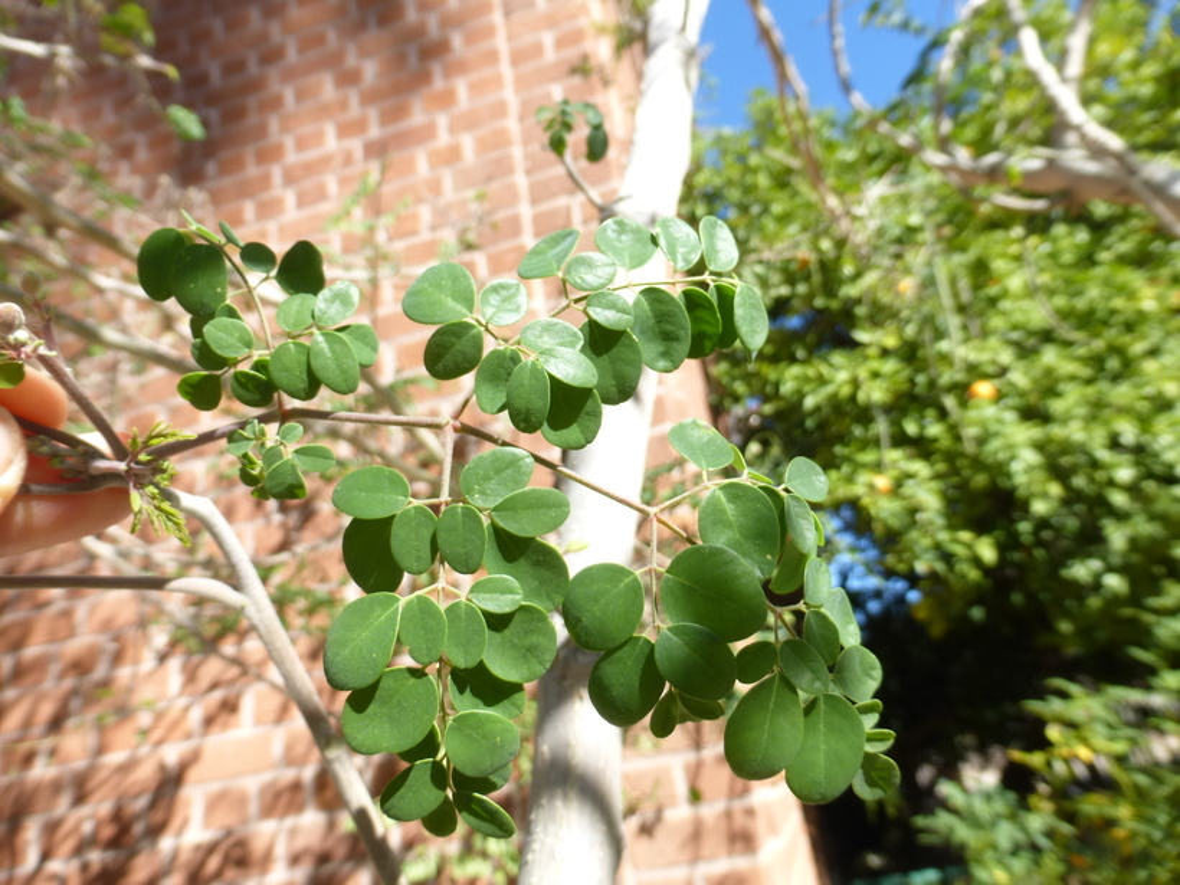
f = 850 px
Length of the brick near [226, 757]? In metres, please. Answer in JSON. -> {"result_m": 0.2}
